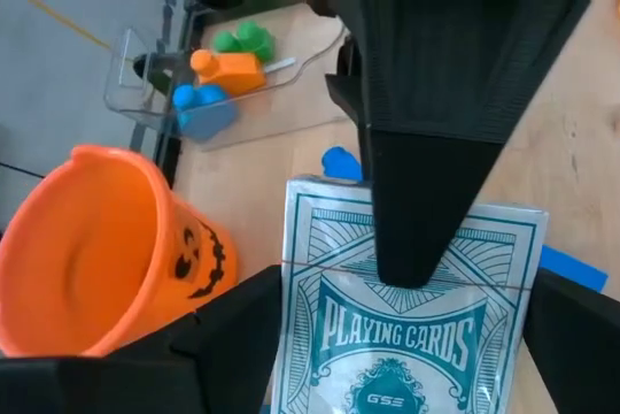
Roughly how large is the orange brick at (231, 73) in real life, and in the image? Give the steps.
True size ≈ 7.5 cm
Edges: (194, 71), (264, 76)
Size in pixels = √((264 - 194)² + (76 - 71)²) = 70 px
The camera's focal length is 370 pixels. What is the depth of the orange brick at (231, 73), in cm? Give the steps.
Depth = focal length × true size / size in pixels = 370 × 7.5 / 70 = 39.6 cm
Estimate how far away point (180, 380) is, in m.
0.055
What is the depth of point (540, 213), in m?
0.090
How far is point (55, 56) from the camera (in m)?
2.171
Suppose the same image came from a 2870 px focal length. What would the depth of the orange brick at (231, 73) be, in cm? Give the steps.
Depth = focal length × true size / size in pixels = 2870 × 7.5 / 70 = 307.5 cm
